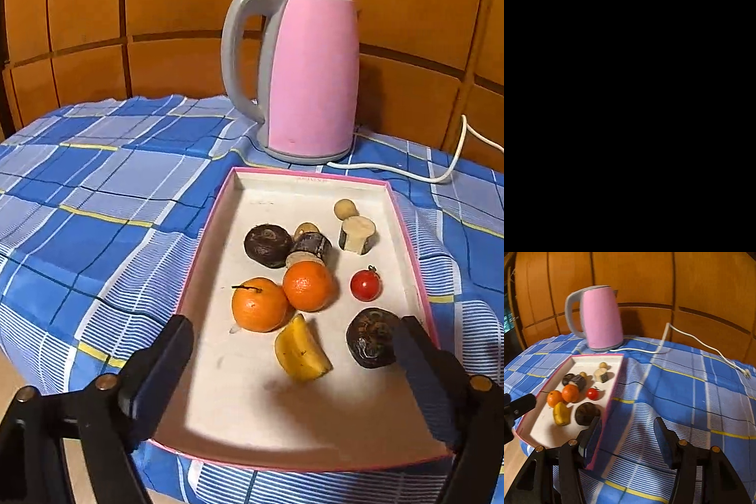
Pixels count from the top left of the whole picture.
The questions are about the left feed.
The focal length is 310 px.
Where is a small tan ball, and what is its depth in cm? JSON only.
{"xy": [346, 208], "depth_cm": 32.2}
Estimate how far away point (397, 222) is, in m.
0.30
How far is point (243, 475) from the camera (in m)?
0.15
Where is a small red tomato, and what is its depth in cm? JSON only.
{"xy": [366, 285], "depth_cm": 24.1}
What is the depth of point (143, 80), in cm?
62.4
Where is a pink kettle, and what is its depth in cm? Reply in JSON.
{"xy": [310, 75], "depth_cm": 34.0}
